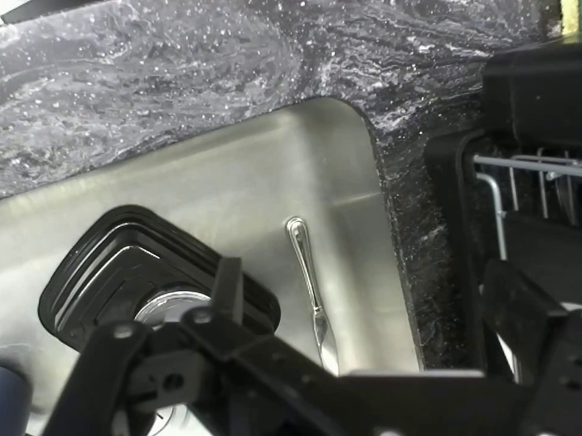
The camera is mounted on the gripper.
camera depth of the knife @ (308,270)	0.493 meters
farthest of the surface at (236,390) and the surface at (77,235)	The surface at (77,235)
the surface at (434,214) depth from viewpoint	0.352 meters
larger camera distance the surface at (153,286) or the surface at (245,118)	The surface at (153,286)
depth of the surface at (119,22)	0.253 meters
the surface at (301,331) depth	0.512 meters
